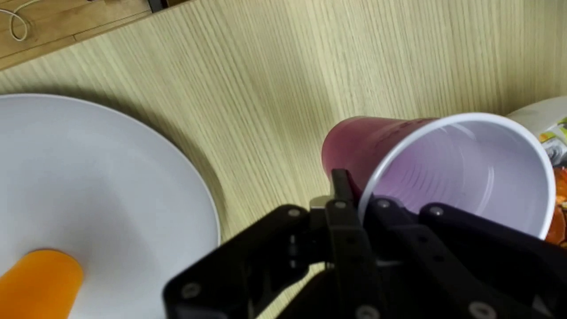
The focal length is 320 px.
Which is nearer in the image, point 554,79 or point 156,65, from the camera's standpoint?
point 156,65

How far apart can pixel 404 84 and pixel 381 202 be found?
20.9cm

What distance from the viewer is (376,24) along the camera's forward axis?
11.06 inches

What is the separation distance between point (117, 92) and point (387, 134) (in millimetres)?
223

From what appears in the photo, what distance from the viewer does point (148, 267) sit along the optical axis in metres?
0.326

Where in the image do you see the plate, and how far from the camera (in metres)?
(110,150), 0.277 metres

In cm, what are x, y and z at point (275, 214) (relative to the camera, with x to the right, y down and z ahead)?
(-0.4, 2.0, 12.0)

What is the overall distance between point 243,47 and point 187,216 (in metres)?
0.164

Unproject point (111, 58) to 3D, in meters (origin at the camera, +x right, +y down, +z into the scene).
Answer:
(-0.137, -0.080, 0.256)

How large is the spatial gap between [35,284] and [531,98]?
1.601ft

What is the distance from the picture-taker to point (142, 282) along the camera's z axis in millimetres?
332

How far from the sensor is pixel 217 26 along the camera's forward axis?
26.0cm

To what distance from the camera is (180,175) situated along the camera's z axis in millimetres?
293

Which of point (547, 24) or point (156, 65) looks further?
point (547, 24)

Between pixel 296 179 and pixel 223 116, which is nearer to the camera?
pixel 223 116

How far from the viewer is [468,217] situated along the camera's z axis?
11.6 centimetres

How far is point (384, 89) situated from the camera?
0.304 meters

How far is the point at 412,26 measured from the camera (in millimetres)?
286
